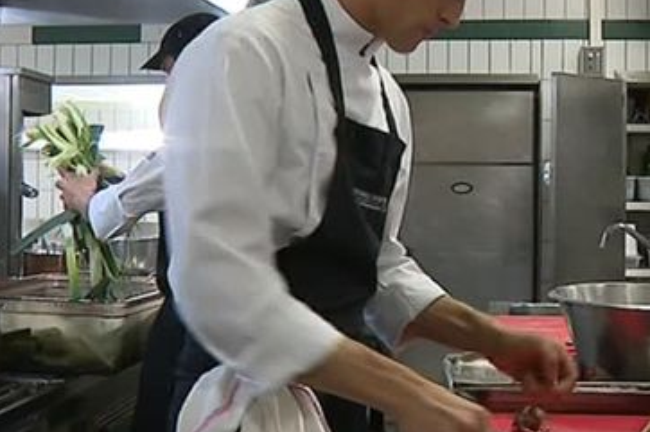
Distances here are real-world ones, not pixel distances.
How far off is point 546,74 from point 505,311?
2663mm

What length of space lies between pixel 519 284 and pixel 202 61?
441 cm

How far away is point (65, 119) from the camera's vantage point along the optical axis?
250 centimetres

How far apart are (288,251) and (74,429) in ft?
3.53

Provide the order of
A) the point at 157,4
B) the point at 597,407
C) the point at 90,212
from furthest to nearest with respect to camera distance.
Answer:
the point at 157,4
the point at 90,212
the point at 597,407

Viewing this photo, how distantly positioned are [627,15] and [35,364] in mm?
4251

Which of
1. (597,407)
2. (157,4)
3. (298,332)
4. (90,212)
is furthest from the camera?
(157,4)

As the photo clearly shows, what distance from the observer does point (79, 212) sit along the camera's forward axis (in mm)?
2446

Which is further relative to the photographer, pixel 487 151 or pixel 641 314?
pixel 487 151

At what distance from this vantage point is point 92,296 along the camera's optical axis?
2459mm

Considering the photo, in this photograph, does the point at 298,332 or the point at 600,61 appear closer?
the point at 298,332

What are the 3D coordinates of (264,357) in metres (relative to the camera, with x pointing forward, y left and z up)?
(1.19, 0.07, -0.16)

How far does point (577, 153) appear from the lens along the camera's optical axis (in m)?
4.94

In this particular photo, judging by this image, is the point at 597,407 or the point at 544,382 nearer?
the point at 544,382

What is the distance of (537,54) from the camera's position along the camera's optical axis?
224 inches

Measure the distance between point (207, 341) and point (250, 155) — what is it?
23 centimetres

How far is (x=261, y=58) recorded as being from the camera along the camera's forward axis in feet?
4.34

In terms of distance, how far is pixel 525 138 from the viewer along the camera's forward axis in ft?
18.0

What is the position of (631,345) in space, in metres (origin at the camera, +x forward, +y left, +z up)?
(2.05, -0.61, -0.26)

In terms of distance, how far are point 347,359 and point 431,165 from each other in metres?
4.38

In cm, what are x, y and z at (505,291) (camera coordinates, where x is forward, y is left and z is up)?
(552, -97, -40)

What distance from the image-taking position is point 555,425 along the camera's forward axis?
6.24ft

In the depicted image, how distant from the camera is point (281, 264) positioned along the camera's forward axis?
1.43 m
